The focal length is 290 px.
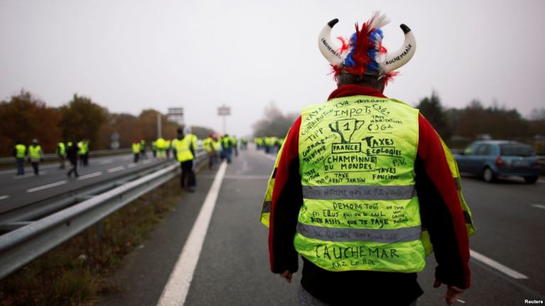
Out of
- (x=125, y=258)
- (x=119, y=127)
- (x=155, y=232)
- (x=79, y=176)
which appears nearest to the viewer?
(x=125, y=258)

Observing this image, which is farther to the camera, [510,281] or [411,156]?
[510,281]

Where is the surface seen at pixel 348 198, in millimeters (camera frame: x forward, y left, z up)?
(1414, -365, -221)

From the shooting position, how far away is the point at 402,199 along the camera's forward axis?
1.38 metres

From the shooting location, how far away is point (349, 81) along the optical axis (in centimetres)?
159

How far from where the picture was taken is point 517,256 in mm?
3918

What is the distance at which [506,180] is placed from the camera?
11.9 m

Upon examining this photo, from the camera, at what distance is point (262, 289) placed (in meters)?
3.11

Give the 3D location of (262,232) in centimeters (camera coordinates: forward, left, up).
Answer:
(515, 17, -140)

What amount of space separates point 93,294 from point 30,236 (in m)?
0.93

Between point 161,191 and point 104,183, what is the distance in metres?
4.18

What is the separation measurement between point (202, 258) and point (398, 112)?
334cm

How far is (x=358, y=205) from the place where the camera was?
141 cm

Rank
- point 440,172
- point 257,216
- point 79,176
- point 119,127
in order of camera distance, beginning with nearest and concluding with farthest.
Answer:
point 440,172 → point 257,216 → point 79,176 → point 119,127

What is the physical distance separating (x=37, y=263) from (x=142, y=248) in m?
1.23

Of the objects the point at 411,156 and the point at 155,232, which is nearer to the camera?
the point at 411,156

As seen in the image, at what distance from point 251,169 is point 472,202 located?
36.9 feet

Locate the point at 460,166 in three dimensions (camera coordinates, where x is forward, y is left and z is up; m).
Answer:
(12.66, -8.12, -0.57)

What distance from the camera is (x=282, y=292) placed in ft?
10.0

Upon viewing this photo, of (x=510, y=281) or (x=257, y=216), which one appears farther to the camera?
(x=257, y=216)

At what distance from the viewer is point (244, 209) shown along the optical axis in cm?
696

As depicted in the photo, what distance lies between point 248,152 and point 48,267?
39597 mm

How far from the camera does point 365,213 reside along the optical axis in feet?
4.57
